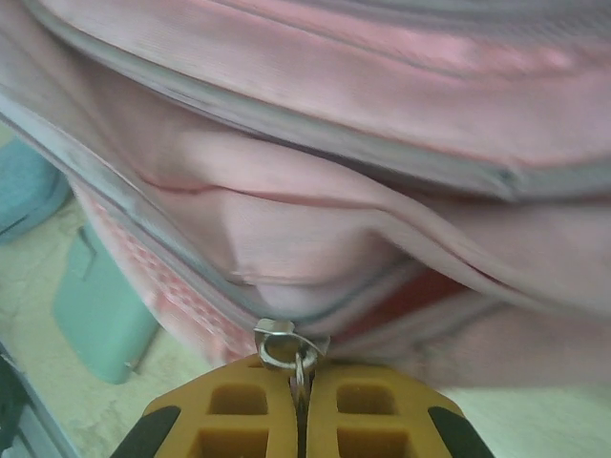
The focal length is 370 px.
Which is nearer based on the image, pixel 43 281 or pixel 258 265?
pixel 258 265

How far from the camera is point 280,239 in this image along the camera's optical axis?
74 mm

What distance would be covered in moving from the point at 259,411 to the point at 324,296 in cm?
2.6

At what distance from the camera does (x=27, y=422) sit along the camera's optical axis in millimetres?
297

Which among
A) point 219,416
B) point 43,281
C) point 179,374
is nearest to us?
point 219,416

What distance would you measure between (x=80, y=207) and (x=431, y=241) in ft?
0.938

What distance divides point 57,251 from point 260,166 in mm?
283

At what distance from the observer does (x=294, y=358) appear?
0.225ft

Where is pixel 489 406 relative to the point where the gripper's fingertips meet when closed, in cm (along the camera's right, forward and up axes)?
(6.5, 4.1, -3.0)

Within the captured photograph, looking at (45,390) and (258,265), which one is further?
(45,390)

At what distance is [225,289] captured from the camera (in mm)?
76

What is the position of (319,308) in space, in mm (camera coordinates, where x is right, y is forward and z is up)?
(2, 69, -15)

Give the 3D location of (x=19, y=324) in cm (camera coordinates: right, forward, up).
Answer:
(-24.4, 31.3, -8.2)

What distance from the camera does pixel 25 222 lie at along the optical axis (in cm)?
28.4

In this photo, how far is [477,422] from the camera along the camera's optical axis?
0.137 meters

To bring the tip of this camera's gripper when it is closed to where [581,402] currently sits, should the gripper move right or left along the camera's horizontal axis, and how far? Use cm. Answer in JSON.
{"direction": "right", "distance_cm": 9.0}

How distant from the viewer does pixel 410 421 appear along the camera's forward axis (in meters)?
0.060

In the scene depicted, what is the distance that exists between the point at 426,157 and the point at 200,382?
6.2 cm

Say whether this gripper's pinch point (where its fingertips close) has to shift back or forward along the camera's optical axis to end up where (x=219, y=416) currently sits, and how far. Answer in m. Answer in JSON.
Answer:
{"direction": "back", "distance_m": 0.033}

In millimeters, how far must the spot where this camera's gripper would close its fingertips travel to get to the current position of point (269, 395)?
27

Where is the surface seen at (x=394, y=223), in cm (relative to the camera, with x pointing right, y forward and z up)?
(1.6, 6.7, 0.1)

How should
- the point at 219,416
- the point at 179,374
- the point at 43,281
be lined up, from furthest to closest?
the point at 43,281 > the point at 179,374 > the point at 219,416

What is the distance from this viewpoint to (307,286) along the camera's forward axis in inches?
2.78

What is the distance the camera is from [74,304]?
23.2cm

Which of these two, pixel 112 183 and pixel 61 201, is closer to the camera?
pixel 112 183

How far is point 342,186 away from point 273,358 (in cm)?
3.5
